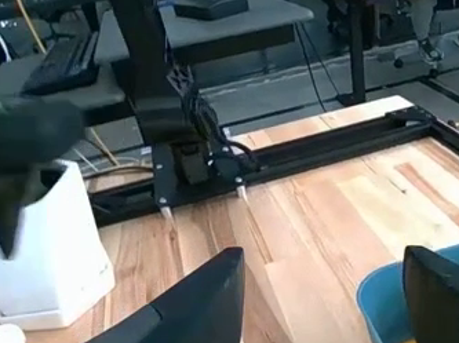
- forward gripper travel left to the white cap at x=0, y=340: 7.9 in
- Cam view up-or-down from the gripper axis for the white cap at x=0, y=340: down
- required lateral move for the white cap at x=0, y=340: left
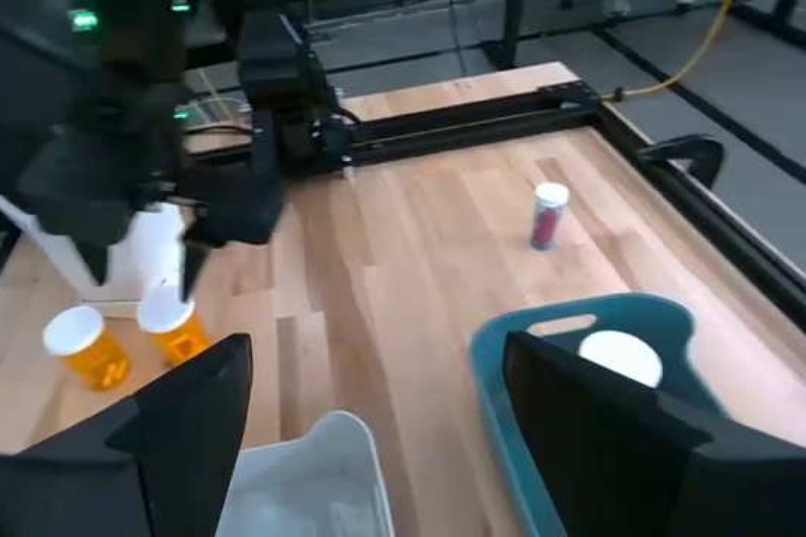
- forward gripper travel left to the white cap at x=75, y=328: 9.5 in
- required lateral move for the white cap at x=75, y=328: left
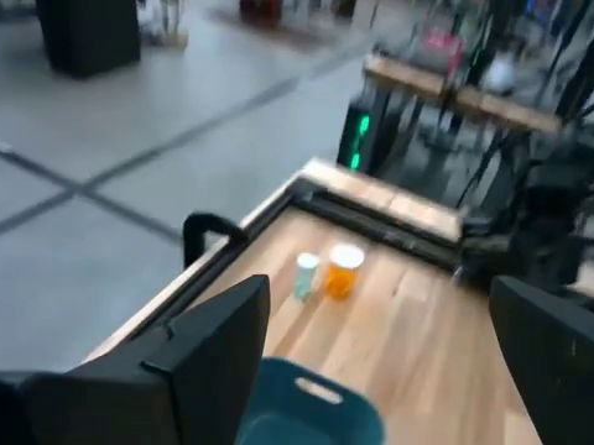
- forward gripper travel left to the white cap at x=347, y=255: 16.1 in
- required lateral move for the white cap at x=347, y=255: left
